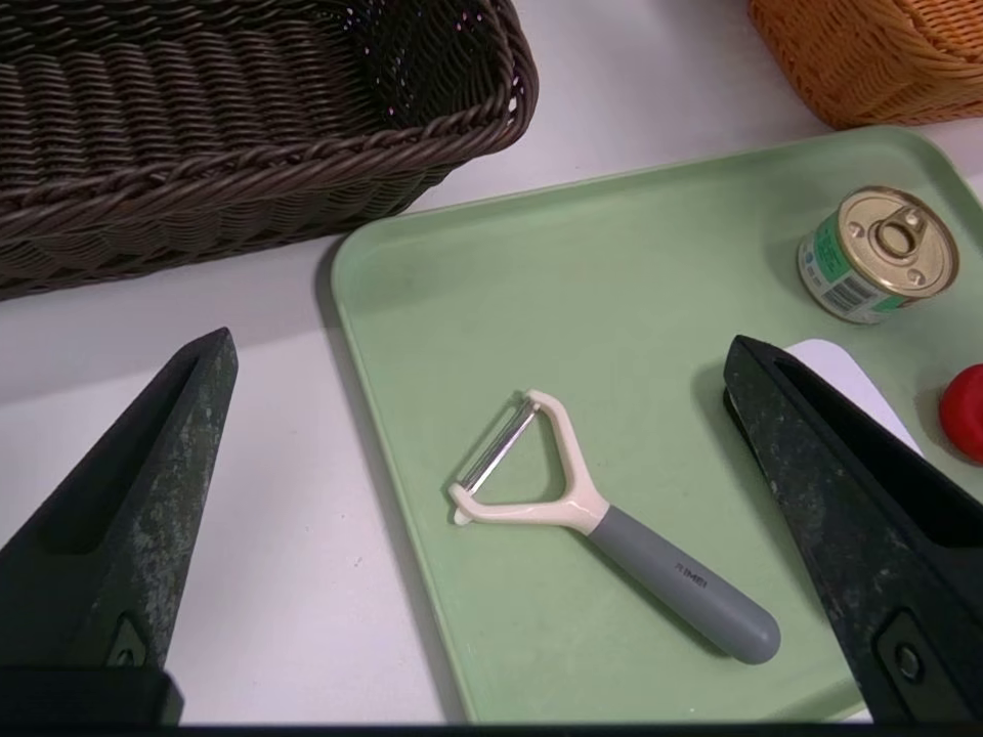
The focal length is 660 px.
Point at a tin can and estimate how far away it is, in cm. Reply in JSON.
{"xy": [880, 253], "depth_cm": 32.8}
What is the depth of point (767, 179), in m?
0.382
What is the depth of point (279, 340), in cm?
30.3
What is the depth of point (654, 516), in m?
0.293
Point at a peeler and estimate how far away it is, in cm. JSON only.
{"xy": [583, 502], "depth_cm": 27.7}
